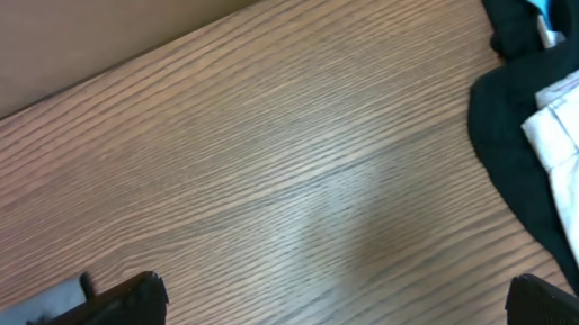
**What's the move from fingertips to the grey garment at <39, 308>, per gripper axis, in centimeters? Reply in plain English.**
Looks like 25 cm to the left, 17 cm down and 15 cm forward.

